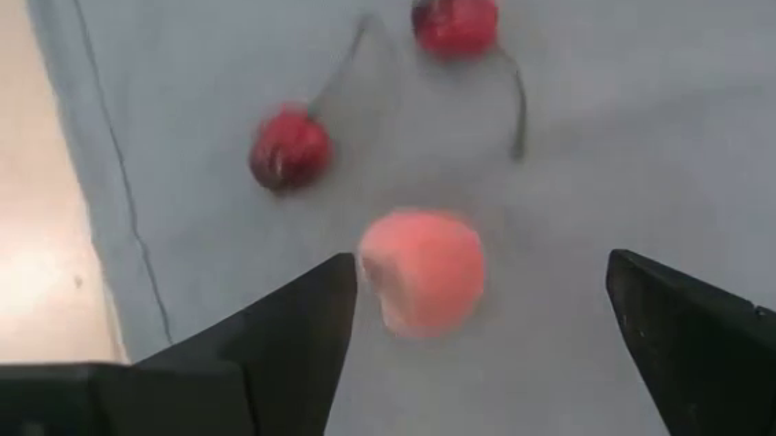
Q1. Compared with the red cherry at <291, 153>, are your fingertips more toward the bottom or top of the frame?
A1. The fingertips are nearer the bottom of the frame than the red cherry at <291, 153>.

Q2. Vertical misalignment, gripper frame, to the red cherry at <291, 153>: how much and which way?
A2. Approximately 0.024 meters up.

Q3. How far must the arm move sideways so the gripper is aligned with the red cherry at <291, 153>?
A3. Estimate: 0.049 meters left.

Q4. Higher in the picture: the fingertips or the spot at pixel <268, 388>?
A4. The fingertips are higher in the picture.

